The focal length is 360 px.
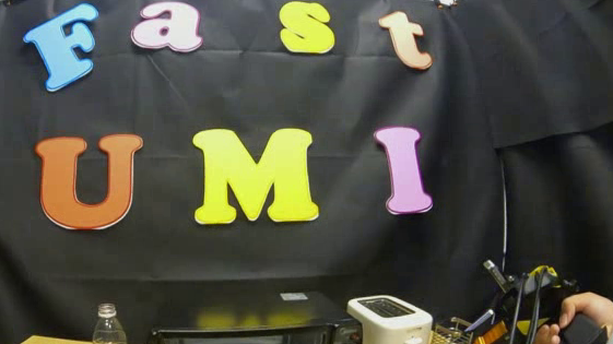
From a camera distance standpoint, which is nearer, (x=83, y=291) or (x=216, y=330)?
(x=216, y=330)

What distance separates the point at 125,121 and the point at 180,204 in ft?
1.020

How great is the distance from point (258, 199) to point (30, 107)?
73.5cm

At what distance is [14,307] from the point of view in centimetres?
63.6

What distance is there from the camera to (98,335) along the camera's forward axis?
41.0 centimetres

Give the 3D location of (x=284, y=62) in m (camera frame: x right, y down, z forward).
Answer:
(-0.047, -0.388, 1.056)

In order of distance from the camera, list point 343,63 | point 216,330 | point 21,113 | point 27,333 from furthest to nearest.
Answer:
point 343,63 → point 21,113 → point 27,333 → point 216,330

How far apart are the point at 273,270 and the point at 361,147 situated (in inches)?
18.56

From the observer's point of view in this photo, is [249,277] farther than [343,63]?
No

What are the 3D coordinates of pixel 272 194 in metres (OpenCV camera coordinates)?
(-0.091, 0.070, 0.941)

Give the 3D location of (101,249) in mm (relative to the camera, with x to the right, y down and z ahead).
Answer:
(-518, 222, 757)

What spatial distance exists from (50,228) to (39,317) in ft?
0.983

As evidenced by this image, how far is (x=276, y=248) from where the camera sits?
2.967 ft

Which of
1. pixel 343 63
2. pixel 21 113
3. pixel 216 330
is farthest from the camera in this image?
pixel 343 63

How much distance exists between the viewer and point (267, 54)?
1045mm

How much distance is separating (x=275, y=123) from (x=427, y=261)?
63.3 centimetres

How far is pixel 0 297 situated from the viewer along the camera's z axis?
24.45 inches

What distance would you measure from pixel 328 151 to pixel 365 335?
59.9 centimetres

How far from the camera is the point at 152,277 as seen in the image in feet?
2.578

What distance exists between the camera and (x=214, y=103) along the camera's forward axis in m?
0.957

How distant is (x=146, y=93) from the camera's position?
2.939 feet

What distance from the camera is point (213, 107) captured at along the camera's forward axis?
95.3 cm

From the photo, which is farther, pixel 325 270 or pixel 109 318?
pixel 325 270
